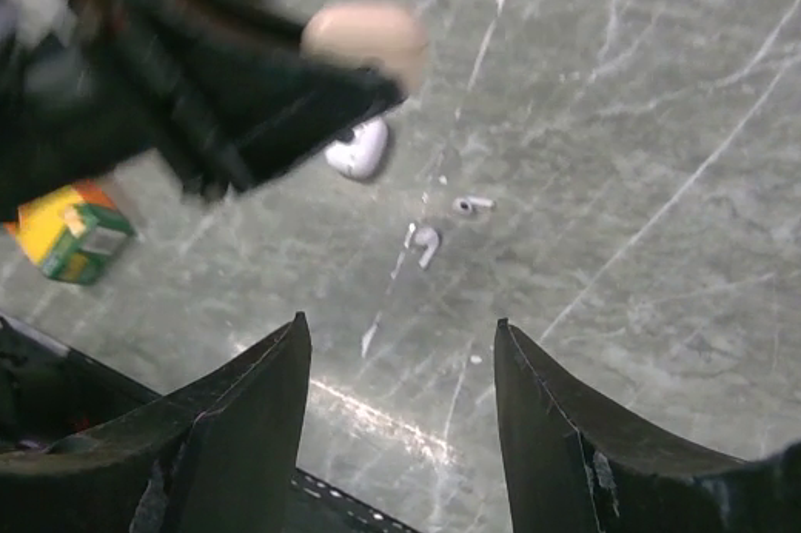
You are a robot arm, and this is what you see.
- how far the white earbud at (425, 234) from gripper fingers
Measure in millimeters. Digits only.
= 327
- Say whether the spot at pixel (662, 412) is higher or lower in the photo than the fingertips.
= lower
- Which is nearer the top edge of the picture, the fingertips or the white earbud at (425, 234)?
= the white earbud at (425, 234)
